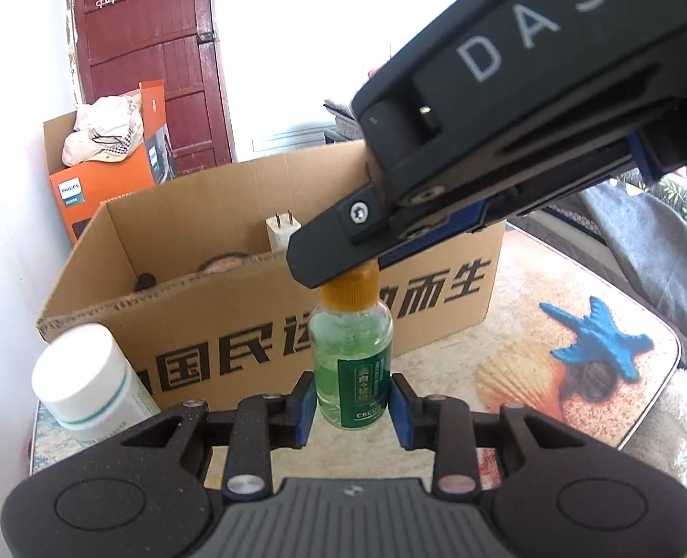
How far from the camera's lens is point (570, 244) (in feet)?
1.362

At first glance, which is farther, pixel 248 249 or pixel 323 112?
pixel 323 112

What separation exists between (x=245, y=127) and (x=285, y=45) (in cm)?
53.2

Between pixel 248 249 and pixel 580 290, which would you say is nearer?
pixel 580 290

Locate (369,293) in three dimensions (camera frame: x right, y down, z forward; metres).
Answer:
(0.008, 0.004, 0.109)

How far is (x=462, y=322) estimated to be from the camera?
270 mm

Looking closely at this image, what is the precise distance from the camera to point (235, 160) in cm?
192.7

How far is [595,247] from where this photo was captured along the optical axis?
1.230 ft

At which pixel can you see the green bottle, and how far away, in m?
(354, 377), 0.117 m

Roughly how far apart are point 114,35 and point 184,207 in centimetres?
188.5

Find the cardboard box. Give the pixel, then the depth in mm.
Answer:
[263, 277], 178 mm

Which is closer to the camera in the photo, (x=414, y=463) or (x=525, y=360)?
(x=414, y=463)

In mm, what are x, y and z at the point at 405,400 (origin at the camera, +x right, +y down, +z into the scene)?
(20, 39, 110)

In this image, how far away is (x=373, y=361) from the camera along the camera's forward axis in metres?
0.116

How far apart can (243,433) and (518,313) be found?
277 millimetres

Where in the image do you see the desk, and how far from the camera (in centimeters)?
(517, 349), 25.4 centimeters

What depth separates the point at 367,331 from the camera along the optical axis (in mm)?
113

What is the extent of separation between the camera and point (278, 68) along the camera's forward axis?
1.739 metres

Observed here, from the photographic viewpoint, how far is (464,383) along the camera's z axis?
0.234 metres

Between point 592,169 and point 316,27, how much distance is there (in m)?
2.128
